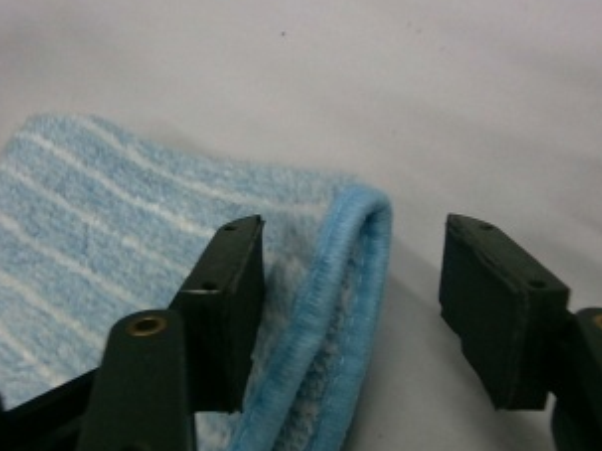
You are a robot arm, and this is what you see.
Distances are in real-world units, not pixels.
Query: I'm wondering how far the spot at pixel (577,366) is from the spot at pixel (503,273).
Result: 1.8 cm
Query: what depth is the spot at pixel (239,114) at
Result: 17.8 cm
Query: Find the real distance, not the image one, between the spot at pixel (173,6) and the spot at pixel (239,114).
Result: 10.0 cm
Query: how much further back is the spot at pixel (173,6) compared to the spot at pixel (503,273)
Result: 15.8 cm
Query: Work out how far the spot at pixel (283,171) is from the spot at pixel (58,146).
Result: 9.2 cm
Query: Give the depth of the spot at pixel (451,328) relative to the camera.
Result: 11.3 cm
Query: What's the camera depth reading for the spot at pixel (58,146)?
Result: 17.2 cm
